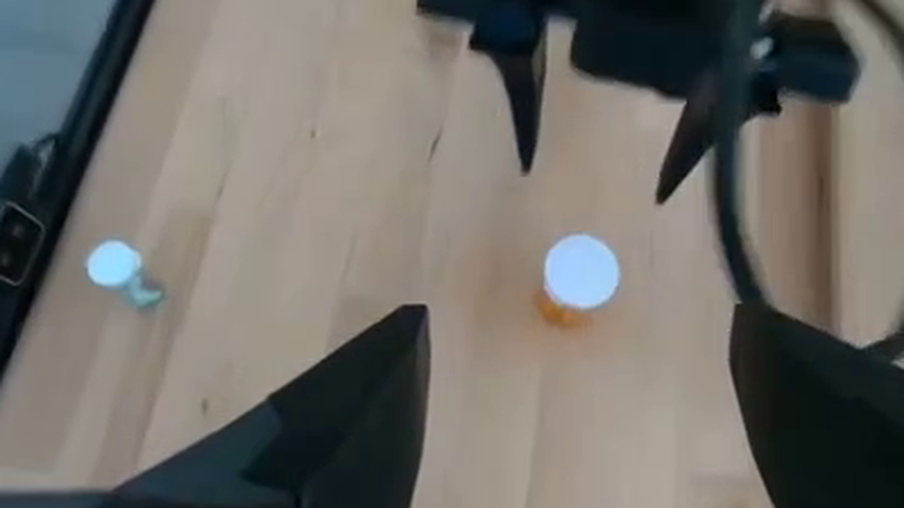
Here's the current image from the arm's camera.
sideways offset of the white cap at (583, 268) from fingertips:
right by 0.036m
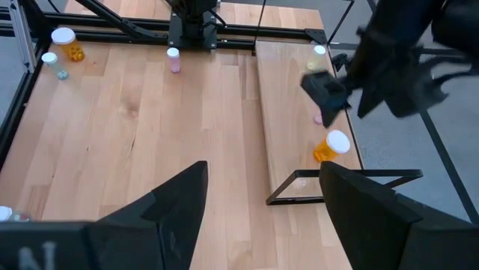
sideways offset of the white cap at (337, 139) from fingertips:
right by 0.170m
